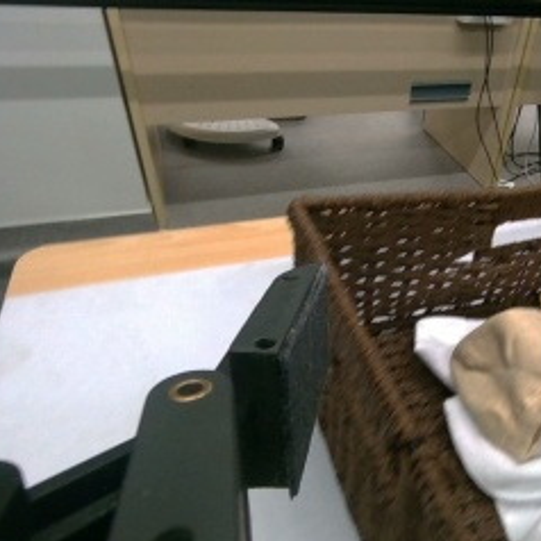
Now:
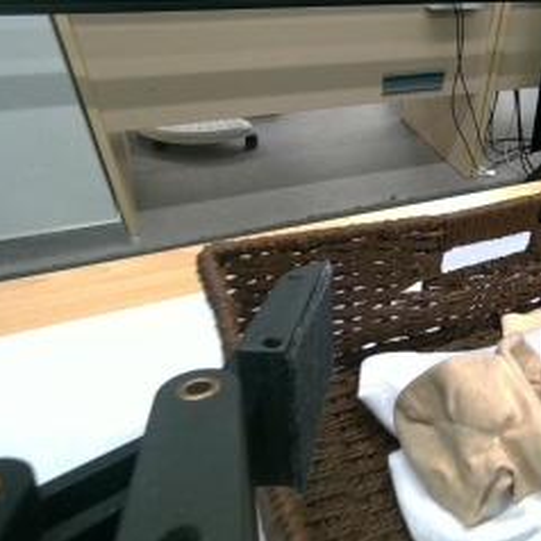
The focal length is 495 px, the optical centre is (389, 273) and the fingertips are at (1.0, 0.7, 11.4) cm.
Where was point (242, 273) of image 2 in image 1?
[320, 228]
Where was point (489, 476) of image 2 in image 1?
out of view
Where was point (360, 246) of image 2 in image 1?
[424, 212]
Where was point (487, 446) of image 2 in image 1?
[540, 389]
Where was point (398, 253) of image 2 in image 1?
[456, 223]
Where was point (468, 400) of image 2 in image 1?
[525, 347]
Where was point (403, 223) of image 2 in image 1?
[464, 193]
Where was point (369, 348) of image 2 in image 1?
[419, 315]
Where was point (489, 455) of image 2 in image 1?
out of view
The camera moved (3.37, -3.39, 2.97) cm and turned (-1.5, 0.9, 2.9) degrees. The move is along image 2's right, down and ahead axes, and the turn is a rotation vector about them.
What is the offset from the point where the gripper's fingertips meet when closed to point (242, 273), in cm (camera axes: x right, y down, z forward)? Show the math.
In image 1: (320, 228)
Lens distortion: small
Without the rotation = (320, 228) rotated by (1.5, -0.9, -2.9) degrees = (309, 219)
Parallax in x = 309 - 242 = 67 px
Pixels from centre = 309 - 389 = -80 px
Depth = (focal length × move right - pixels from centre × move ahead) / parallax = (495 × 3.37 - (-80) × 2.97) / 67 = (1668.15 - (-237.6)) / 67 = 1905.75 / 67 = 28.4 cm
Right of the camera = (x - centre x) × depth / focal length = (242 - 389) × 28.4 / 495 = -8.4 cm
Down from the camera = (y - centre y) × depth / focal length = (273 - 273) × 28.4 / 495 = 0.0 cm
From the fingertips = (right, down, depth) - fingertips = (-8.4, 0.0, 28.4) - (1.0, 0.7, 11.4) = (-9.4, -0.7, 17.0) cm
Is that point where the fingertips would close? no
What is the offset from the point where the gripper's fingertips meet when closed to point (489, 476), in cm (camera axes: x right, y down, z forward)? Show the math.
In image 1: out of view, so can't triangulate
Estimated depth ≈ 24.1 cm
Right of the camera = (x - centre x) × depth / focal length = (489 - 389) × 24.1 / 495 = 4.9 cm
Down from the camera = (y - centre y) × depth / focal length = (476 - 273) × 24.1 / 495 = 9.9 cm
From the fingertips = (right, down, depth) - fingertips = (4.9, 9.9, 24.1) - (1.0, 0.7, 11.4) = (3.9, 9.2, 12.7) cm
Is that point where the fingertips would close? no
